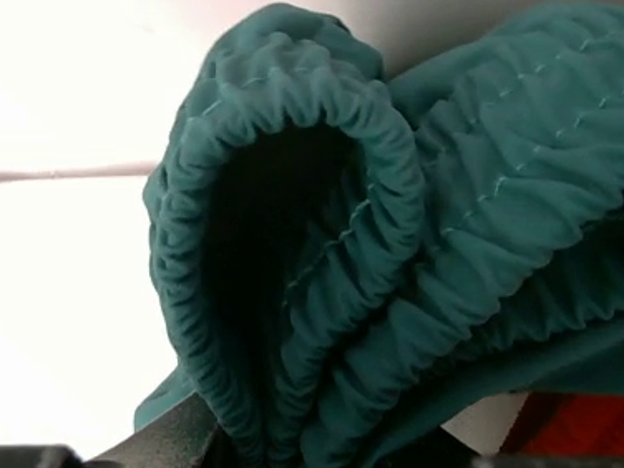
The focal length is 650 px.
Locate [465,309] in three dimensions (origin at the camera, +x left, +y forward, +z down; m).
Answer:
(-0.020, 0.088, 0.010)

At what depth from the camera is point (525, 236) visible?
8.7 cm

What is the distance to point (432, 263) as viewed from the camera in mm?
91

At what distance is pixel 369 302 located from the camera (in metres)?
0.090

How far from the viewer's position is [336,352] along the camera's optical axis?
9.4 cm

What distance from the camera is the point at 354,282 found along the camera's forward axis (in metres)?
0.090

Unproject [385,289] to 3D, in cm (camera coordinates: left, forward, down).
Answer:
(-1.0, 8.9, 0.7)

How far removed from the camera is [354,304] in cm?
9.0

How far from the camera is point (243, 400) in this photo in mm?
93

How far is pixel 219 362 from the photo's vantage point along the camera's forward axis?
93mm

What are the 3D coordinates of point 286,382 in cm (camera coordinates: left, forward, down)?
(0.4, 9.3, 2.1)

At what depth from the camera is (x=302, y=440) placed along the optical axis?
0.093m
